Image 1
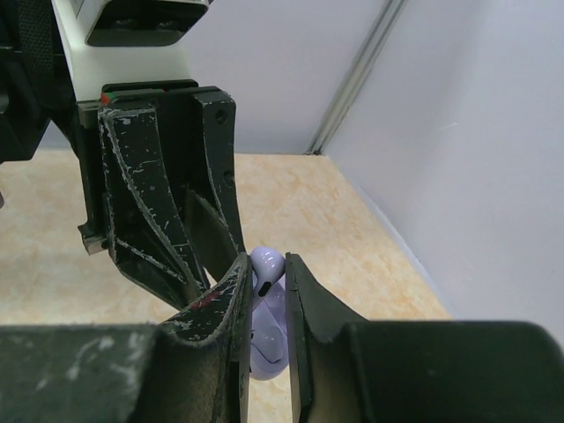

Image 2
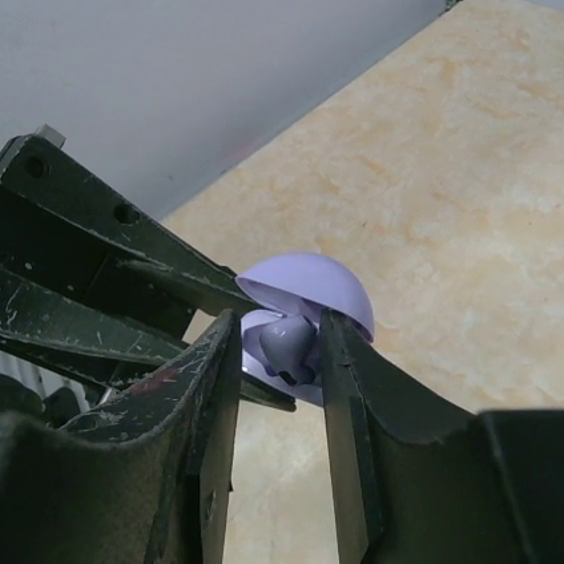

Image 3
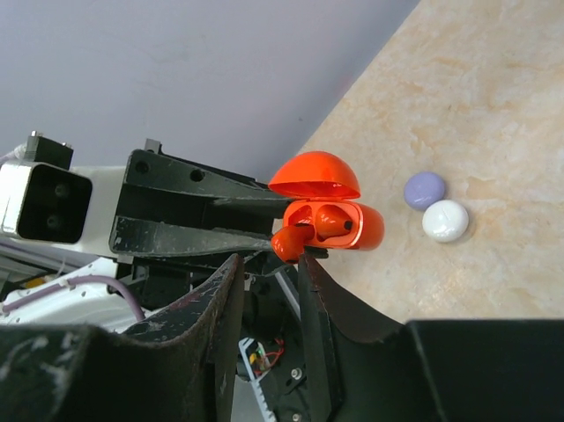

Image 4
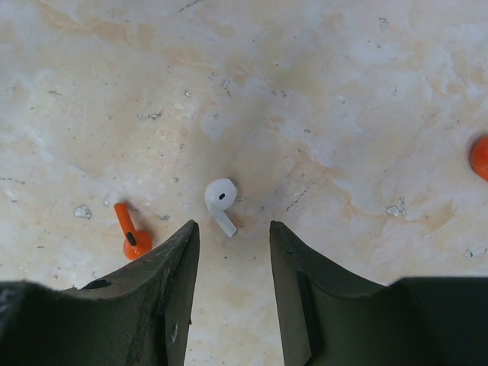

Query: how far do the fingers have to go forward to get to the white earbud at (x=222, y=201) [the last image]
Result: Approximately 1.6 cm
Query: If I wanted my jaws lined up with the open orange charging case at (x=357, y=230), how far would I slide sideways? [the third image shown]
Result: 3.3 cm right
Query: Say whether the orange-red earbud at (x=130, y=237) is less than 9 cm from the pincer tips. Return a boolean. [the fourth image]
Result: True
